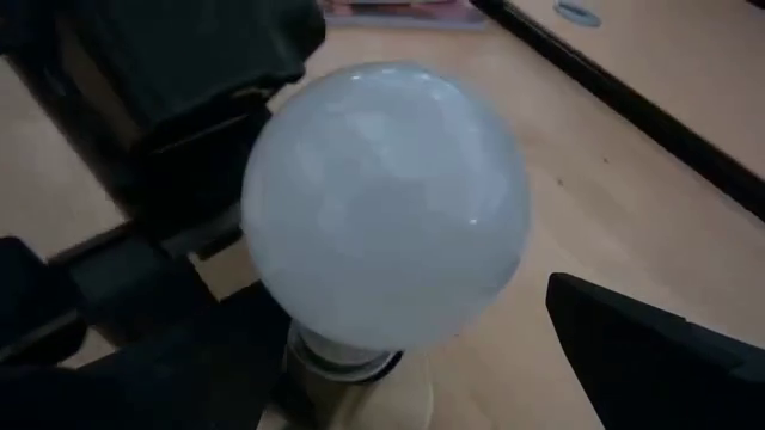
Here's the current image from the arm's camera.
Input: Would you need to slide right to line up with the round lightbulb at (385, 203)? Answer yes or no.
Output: no
